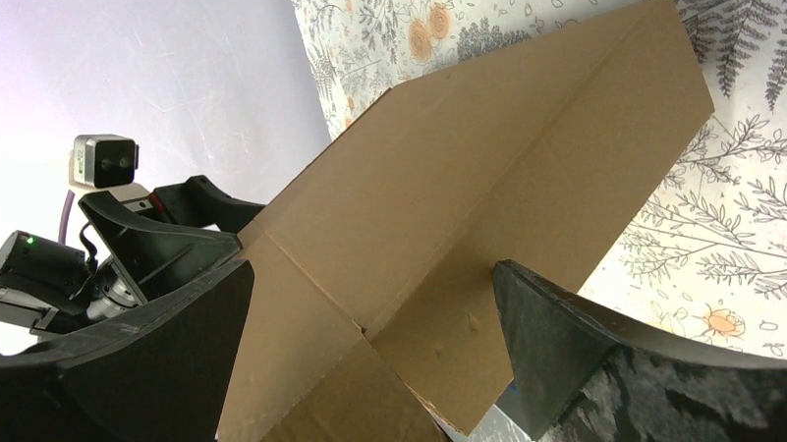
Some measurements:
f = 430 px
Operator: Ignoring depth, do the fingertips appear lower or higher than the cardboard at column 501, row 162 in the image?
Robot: In the image, the fingertips appear lower than the cardboard at column 501, row 162.
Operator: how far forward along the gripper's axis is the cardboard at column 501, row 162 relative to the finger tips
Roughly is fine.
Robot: Around 3 cm to go.
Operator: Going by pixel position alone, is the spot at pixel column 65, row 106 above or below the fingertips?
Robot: In the photo, the spot at pixel column 65, row 106 is above the fingertips.
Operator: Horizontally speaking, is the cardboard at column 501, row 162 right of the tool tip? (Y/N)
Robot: Y
